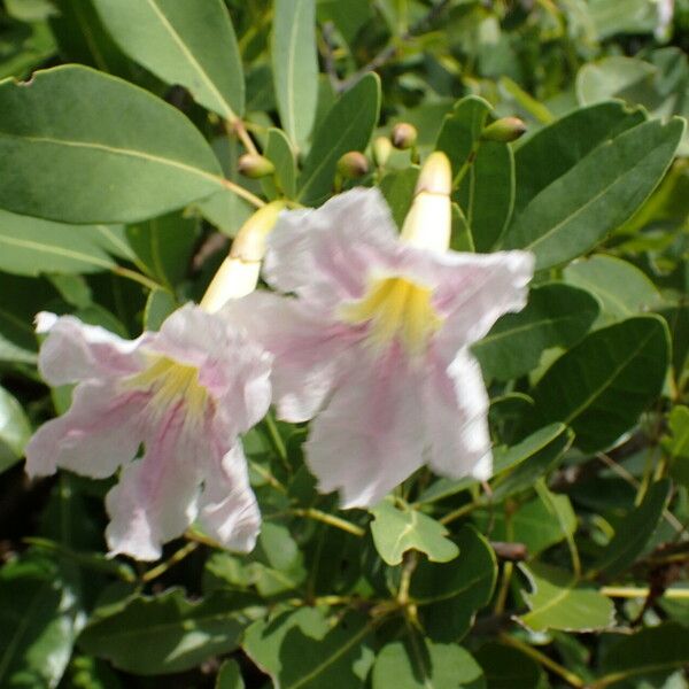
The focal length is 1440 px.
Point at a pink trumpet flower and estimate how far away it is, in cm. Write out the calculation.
Position in the image: (164, 416)
Edge pixels: (126, 554), (261, 209)
Size in pixels = √((261 − 126)² + (554 − 209)²) = 370 px
Physical size ≈ 7.0 cm
Depth = focal length × physical size ÷ size in pixels = 1440 × 7.0 ÷ 370 = 27.2 cm
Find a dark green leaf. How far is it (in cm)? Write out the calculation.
Position in the image: (167, 632)
Edge pixels: (80, 645), (248, 618)
Size in pixels = √((248 − 80)² + (645 − 618)²) = 170 px
Physical size ≈ 4.1 cm
Depth = focal length × physical size ÷ size in pixels = 1440 × 4.1 ÷ 170 = 34.7 cm
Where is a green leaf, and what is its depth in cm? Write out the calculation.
Position in the image: (596, 194)
Edge pixels: (506, 247), (683, 123)
Size in pixels = √((683 − 506)² + (247 − 123)²) = 216 px
Physical size ≈ 4.5 cm
Depth = focal length × physical size ÷ size in pixels = 1440 × 4.5 ÷ 216 = 30.0 cm
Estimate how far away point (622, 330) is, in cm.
31.5
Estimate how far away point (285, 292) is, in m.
0.26
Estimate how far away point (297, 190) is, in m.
0.32
